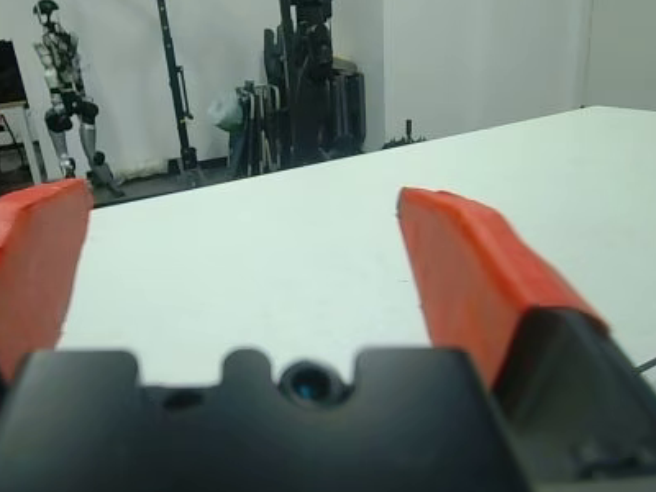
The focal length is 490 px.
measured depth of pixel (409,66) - 2686 millimeters.
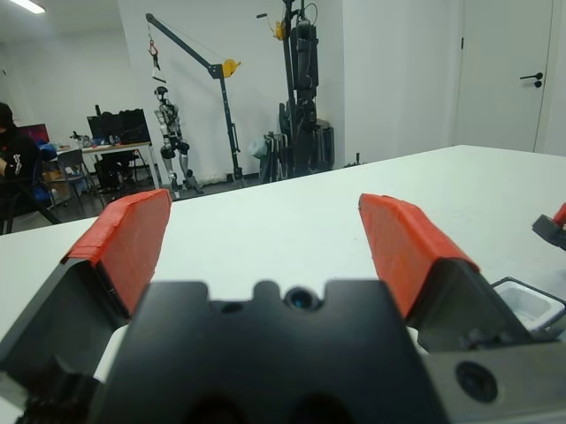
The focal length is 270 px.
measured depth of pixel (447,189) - 535 millimeters.
